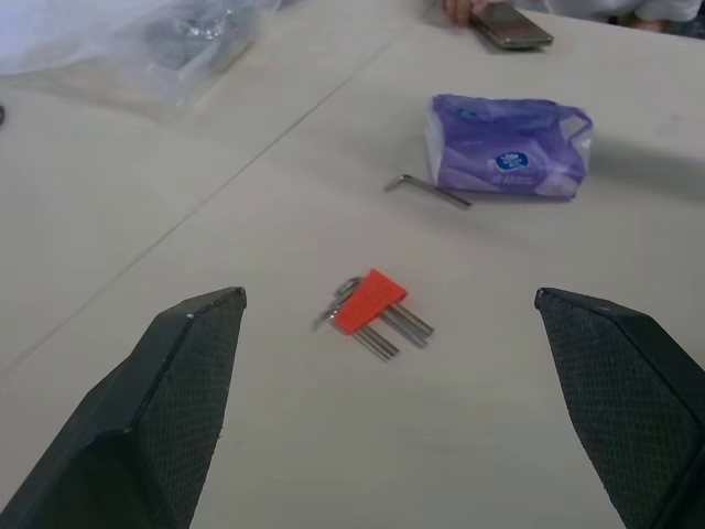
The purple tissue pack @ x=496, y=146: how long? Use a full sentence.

In the real world, the longest dimension of the purple tissue pack @ x=496, y=146 is about 13 centimeters.

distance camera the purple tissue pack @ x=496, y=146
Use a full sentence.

Seen from the camera, the purple tissue pack @ x=496, y=146 lies at a depth of 35 centimeters.

